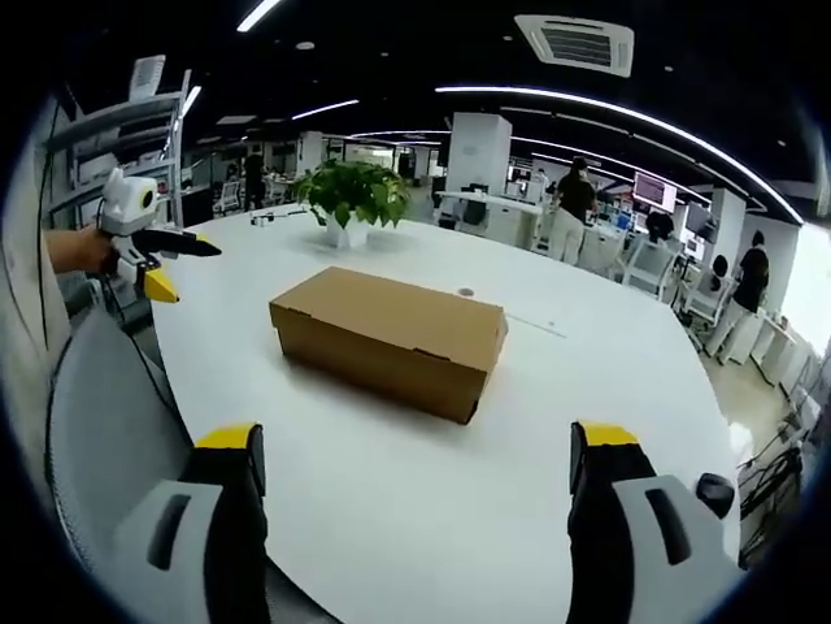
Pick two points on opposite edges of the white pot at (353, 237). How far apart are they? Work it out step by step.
Physical span ≈ 13.5 cm
Edges: (327, 232), (368, 232)
Apparent span = 368 - 327 = 41 px
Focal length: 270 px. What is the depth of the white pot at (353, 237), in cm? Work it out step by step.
Depth = focal length * physical span / apparent span = 270 * 13.5 / 41 = 88.9 cm
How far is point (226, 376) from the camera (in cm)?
32.1
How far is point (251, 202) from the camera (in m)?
4.52
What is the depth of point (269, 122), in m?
4.83
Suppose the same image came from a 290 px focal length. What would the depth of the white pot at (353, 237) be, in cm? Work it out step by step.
Depth = focal length * physical span / apparent span = 290 * 13.5 / 41 = 95.5 cm
